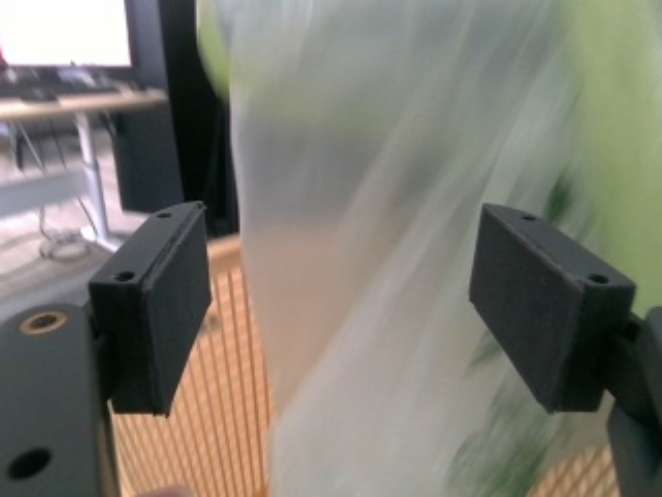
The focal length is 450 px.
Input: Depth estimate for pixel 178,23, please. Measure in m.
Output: 1.60
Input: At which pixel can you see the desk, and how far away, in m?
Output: 11,102, 1.40 m
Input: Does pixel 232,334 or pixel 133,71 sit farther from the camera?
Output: pixel 133,71
